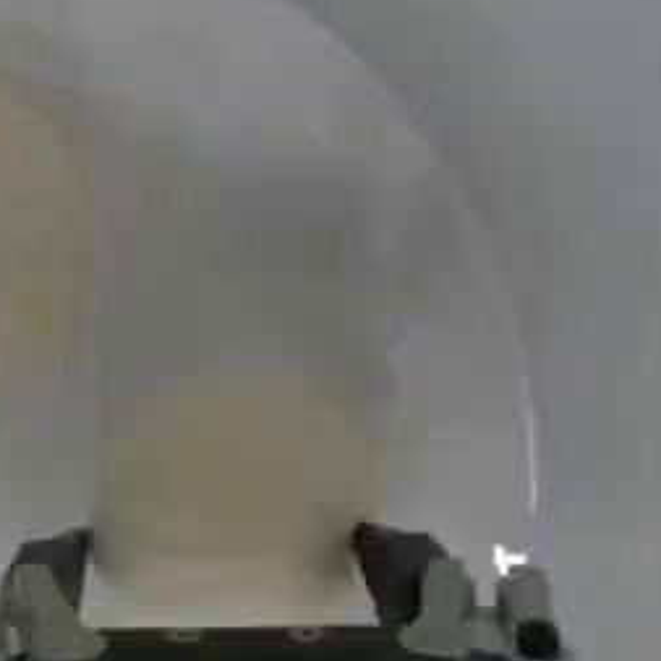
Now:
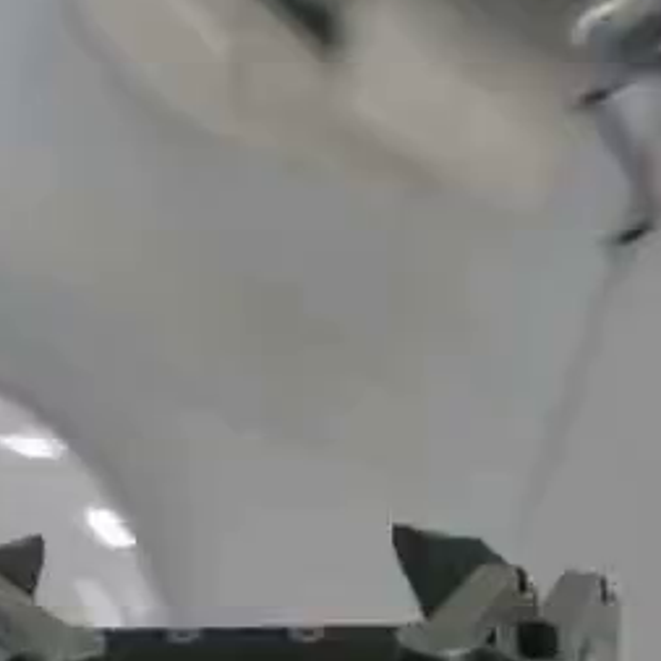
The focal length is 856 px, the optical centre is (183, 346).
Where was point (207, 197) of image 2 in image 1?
out of view
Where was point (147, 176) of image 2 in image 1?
out of view
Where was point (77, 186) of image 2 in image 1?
out of view
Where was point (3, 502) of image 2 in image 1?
[194, 116]
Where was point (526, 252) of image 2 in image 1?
out of view
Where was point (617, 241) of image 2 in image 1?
out of view
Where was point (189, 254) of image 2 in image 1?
out of view
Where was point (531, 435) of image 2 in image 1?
out of view
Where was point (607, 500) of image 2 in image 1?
out of view
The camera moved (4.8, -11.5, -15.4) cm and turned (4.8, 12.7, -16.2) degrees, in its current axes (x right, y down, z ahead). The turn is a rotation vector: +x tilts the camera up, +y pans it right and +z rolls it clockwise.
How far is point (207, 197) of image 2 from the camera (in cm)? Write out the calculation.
Same point in image 1: out of view, so can't triangulate
Depth: about 42.7 cm
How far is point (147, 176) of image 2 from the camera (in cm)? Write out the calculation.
Same point in image 1: out of view, so can't triangulate
Depth: about 41.4 cm
